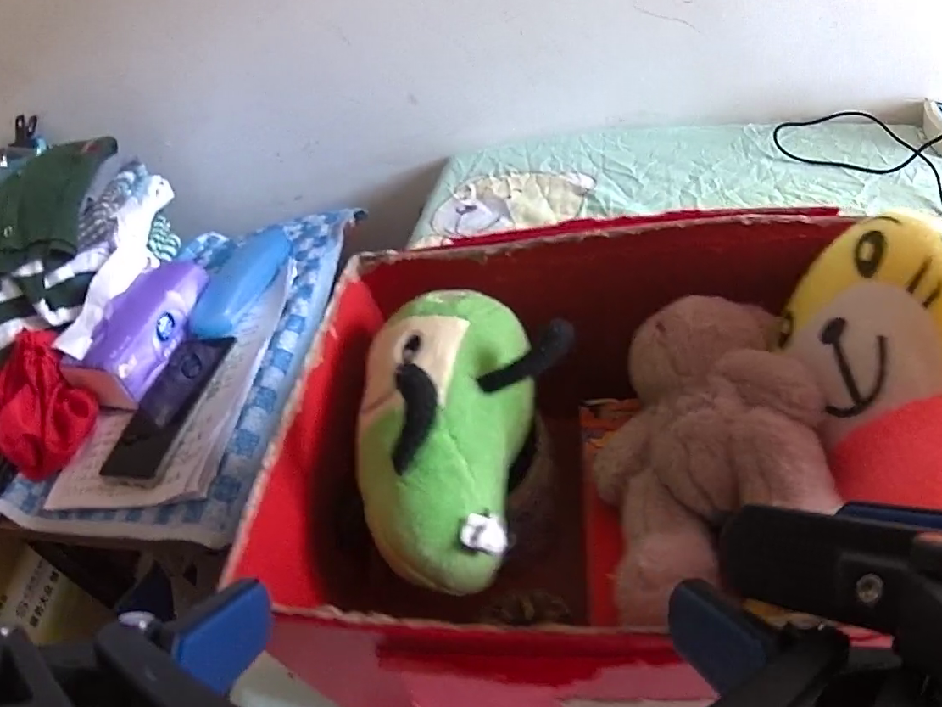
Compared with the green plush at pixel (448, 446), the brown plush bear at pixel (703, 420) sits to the right in the photo.
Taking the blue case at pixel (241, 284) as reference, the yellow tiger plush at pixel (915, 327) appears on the right side in the photo.
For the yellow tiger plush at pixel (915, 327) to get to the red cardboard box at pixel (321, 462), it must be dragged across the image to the left.
